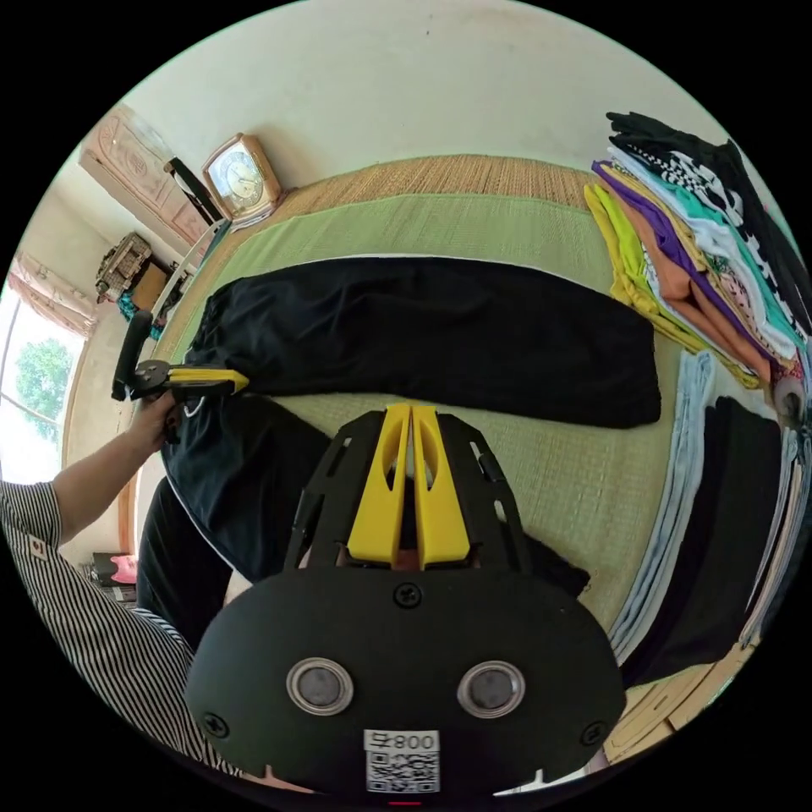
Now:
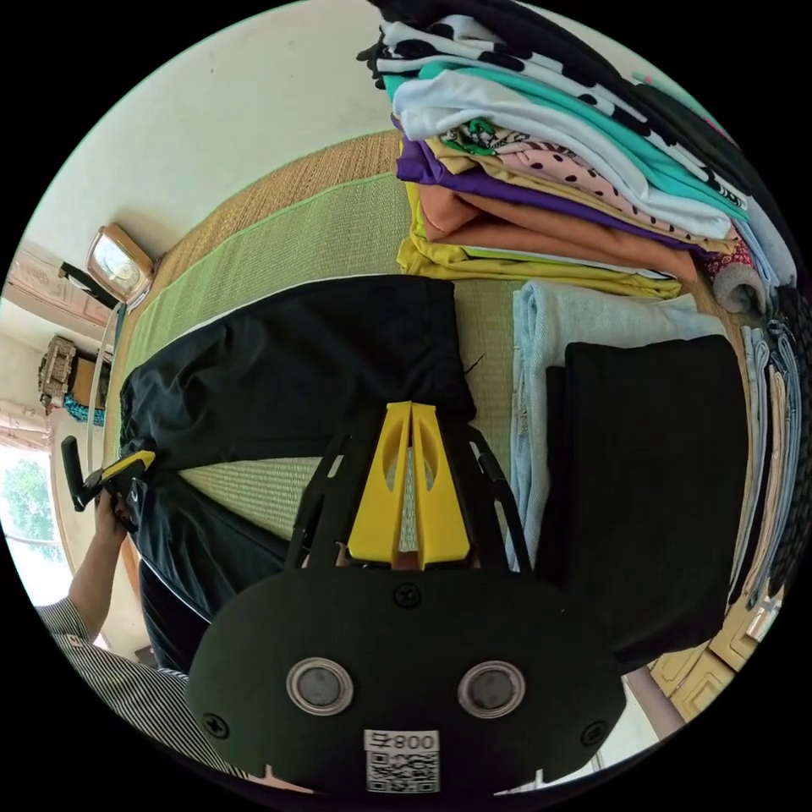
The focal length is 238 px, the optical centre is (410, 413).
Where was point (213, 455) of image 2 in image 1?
[372, 388]
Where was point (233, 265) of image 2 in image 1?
[417, 218]
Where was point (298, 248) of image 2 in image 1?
[506, 234]
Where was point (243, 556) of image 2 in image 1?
hidden
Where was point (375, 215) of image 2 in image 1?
[580, 241]
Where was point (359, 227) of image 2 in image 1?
[567, 244]
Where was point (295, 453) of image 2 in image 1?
[507, 414]
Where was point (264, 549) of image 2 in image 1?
hidden
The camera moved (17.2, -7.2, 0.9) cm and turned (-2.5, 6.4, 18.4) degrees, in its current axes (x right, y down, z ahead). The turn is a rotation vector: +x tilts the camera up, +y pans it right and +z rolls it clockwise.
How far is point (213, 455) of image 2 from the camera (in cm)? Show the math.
In image 1: (372, 388)
Lens distortion: too large to triangulate
Estimated depth ≈ 23.9 cm
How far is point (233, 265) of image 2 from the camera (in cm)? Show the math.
In image 1: (417, 218)
Lens distortion: too large to triangulate
Estimated depth ≈ 29.1 cm
